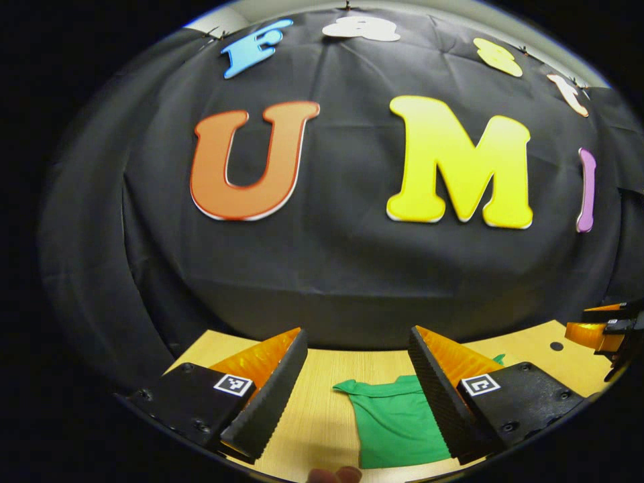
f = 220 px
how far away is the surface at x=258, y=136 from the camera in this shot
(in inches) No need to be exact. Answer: 15
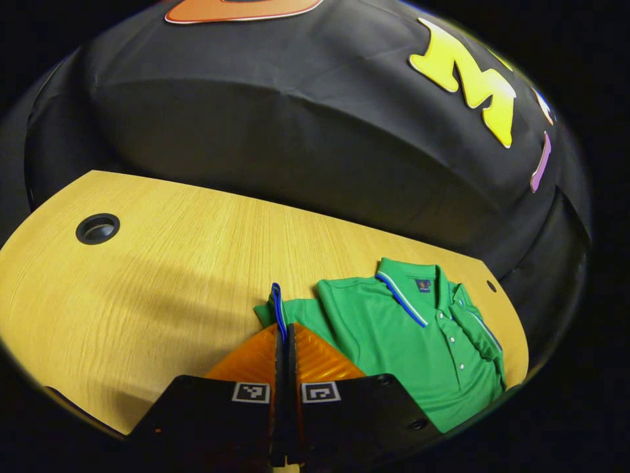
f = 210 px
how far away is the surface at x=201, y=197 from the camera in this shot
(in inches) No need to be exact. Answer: 9
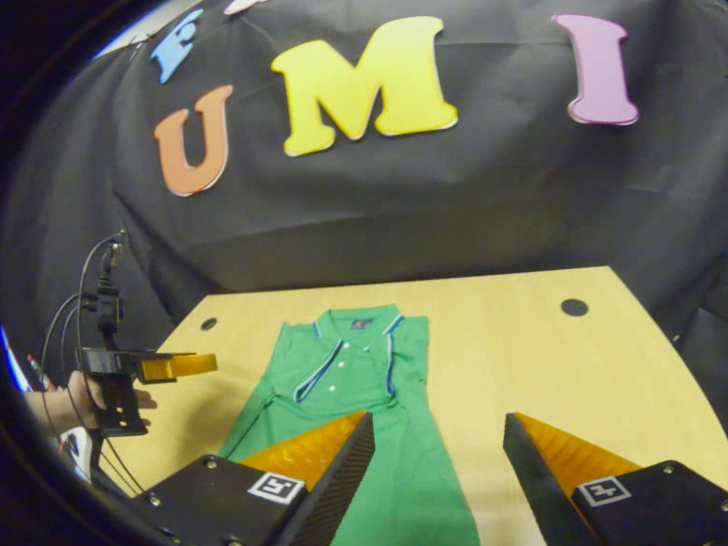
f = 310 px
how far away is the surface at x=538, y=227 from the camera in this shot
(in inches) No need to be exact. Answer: 21
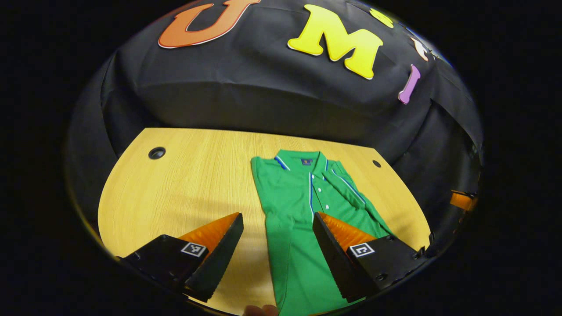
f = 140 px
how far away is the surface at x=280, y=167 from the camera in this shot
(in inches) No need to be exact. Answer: 14
